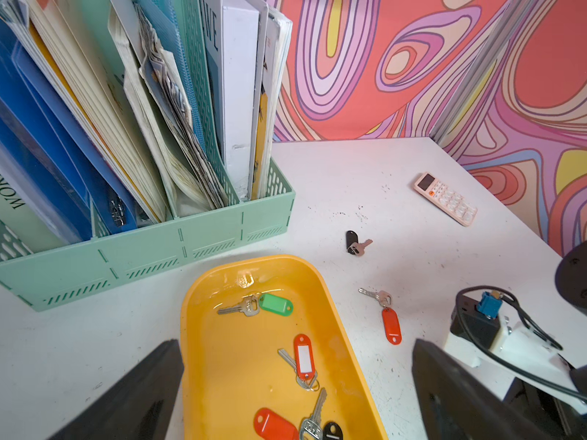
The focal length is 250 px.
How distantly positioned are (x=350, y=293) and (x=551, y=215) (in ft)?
1.92

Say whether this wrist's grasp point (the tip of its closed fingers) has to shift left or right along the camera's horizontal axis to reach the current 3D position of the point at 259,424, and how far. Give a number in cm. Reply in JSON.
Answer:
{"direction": "left", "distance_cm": 3.5}

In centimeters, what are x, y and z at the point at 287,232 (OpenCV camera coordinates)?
(-1.1, 2.0, 43.0)

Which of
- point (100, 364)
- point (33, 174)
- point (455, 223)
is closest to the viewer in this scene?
point (33, 174)

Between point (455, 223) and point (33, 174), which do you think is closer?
point (33, 174)

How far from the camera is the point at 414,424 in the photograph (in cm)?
28.8

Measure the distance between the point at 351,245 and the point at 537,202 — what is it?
54.7 cm

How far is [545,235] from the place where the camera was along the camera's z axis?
1.982 feet

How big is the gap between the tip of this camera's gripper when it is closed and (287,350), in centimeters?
23.6

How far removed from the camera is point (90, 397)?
9.78 inches

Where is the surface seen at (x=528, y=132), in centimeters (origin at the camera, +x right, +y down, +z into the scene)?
(59.3, -20.6, 61.3)

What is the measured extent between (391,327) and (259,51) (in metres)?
0.38

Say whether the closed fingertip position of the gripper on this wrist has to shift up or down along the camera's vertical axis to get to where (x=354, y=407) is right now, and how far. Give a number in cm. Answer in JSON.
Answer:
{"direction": "down", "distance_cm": 13.1}

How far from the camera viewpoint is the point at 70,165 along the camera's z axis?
9.64 inches

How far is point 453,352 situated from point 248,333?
22.2cm

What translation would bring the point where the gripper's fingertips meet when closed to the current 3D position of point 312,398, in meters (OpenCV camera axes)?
(0.021, 0.140, 0.186)

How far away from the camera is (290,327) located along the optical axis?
32.7 centimetres

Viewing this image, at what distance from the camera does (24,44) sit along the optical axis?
0.18 meters

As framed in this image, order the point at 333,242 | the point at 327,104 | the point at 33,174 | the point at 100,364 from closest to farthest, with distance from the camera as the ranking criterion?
the point at 33,174, the point at 100,364, the point at 333,242, the point at 327,104

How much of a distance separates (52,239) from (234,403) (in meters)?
0.27

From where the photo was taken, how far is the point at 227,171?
360 millimetres

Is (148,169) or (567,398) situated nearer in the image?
(567,398)

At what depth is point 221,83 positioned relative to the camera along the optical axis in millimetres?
289

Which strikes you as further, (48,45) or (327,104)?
(327,104)

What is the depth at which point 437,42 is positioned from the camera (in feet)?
2.00

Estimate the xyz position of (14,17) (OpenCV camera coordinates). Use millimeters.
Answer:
(-199, -135, 174)

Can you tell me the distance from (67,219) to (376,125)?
0.71 m
